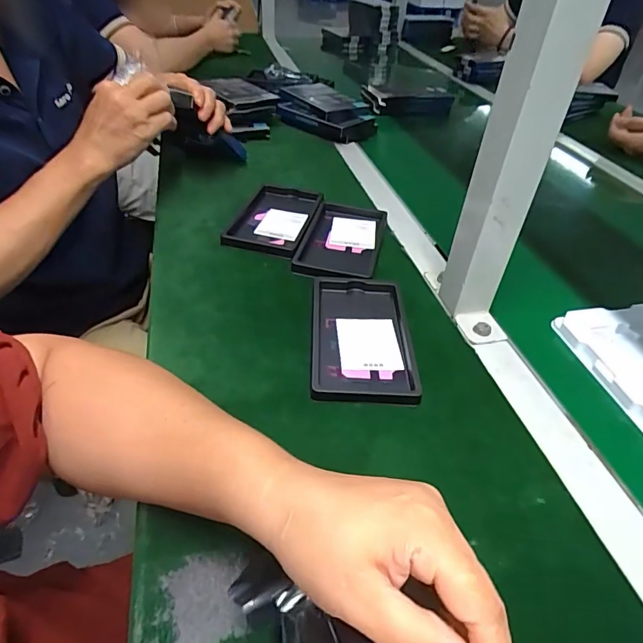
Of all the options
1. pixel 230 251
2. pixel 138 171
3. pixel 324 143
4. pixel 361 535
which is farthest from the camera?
pixel 138 171

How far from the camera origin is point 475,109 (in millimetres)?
1180

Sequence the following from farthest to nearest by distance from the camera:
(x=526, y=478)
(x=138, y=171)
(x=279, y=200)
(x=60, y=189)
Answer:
(x=138, y=171) → (x=279, y=200) → (x=60, y=189) → (x=526, y=478)

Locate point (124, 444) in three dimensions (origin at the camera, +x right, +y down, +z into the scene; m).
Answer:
(-0.112, 0.069, 0.255)

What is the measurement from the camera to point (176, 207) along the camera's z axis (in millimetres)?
591

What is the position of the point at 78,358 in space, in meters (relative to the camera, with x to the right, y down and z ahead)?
(-0.163, 0.024, 0.302)

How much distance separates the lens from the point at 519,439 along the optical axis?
1.169 ft

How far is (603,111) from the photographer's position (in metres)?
1.07

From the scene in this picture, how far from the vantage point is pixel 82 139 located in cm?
49.9

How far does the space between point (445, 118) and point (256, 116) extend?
1.459 feet

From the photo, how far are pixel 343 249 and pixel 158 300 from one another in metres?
0.23

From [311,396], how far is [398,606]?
204 millimetres

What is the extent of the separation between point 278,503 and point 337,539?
0.04 metres

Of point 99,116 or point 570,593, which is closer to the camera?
point 570,593

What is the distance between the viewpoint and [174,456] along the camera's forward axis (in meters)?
0.24

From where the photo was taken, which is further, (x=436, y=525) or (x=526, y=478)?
(x=526, y=478)

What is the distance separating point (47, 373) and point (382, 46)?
1.73 metres

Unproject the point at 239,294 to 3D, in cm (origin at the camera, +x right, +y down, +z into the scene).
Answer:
(-8.6, -2.8, 47.5)

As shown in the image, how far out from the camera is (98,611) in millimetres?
373

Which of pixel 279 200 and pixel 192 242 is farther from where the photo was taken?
pixel 279 200

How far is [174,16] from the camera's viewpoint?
1.38m

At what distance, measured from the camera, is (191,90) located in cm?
55.2

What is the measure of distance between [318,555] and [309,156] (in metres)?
0.73
